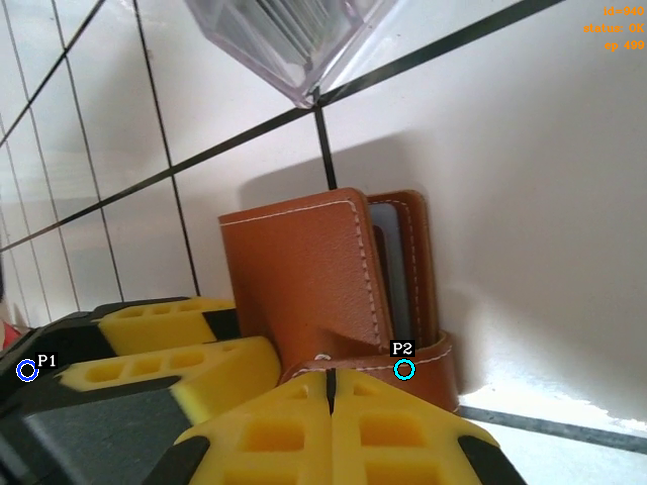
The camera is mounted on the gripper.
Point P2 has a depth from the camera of 103 millimeters.
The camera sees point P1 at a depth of 134 millimeters.
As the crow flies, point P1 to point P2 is 126 millimeters.
